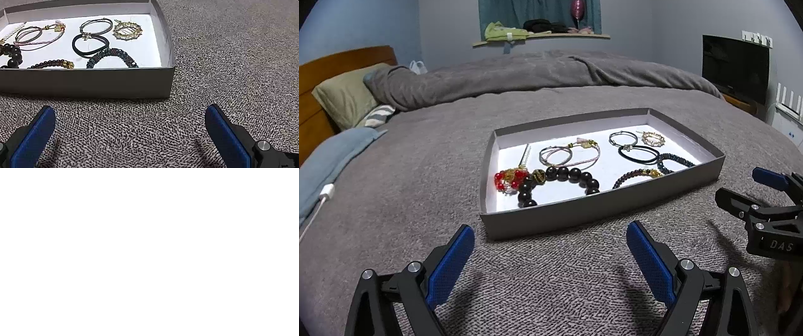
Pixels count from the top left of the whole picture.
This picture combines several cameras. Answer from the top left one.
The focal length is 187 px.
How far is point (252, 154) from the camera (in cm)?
6.0
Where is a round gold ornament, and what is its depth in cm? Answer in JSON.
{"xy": [127, 30], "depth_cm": 26.8}
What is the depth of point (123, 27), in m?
0.276
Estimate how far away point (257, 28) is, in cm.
28.1
